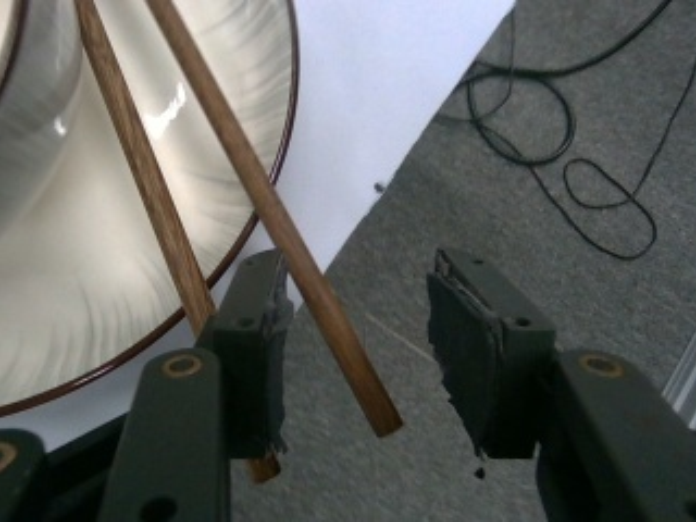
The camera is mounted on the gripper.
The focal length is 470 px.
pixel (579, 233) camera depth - 34.8 inches.
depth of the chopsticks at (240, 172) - 4.7 inches.
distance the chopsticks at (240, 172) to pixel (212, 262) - 1.0 inches.
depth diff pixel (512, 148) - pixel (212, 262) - 29.8 inches.
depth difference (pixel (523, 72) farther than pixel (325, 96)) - 29.0 inches.
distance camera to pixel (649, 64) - 37.1 inches.
